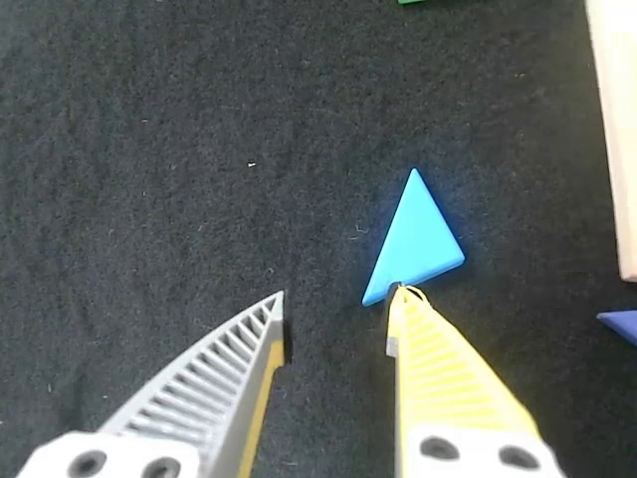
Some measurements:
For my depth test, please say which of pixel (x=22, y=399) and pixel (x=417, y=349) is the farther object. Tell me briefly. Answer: Pixel (x=22, y=399) is the farther one.
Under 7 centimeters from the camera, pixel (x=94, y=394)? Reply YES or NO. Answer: NO
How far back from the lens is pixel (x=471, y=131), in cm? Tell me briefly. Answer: Somewhere near 15.1 centimeters.
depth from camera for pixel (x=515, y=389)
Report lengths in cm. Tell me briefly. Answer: Somewhere near 13.1 centimeters.
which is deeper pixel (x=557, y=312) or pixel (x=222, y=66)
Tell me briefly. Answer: The farther one is pixel (x=222, y=66).
